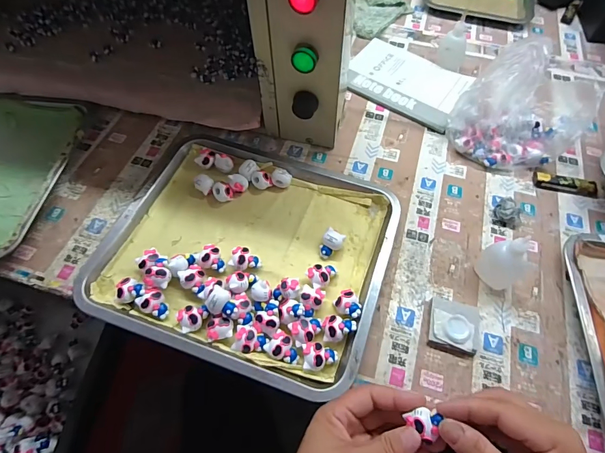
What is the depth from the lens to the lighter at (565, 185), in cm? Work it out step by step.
Edge pixels: (532, 177), (598, 191)
Physical span across the view: about 9.2 cm
Span in pixels = sqrt((598 - 532)^2 + (191 - 177)^2) = 67 px
Focal length: about 370 px
Depth = focal length * physical span / span in pixels = 370 * 9.2 / 67 = 50.8 cm
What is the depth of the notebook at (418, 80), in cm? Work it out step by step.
Edge pixels: (352, 58), (455, 104)
Physical span across the view: about 18.4 cm
Span in pixels = sqrt((455 - 352)^2 + (104 - 58)^2) = 113 px
Depth = focal length * physical span / span in pixels = 370 * 18.4 / 113 = 60.2 cm
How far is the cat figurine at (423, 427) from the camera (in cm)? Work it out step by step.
Edge pixels: (405, 413), (435, 442)
Physical span across the view: about 3.2 cm
Span in pixels = sqrt((435 - 405)^2 + (442 - 413)^2) = 42 px
Depth = focal length * physical span / span in pixels = 370 * 3.2 / 42 = 28.2 cm
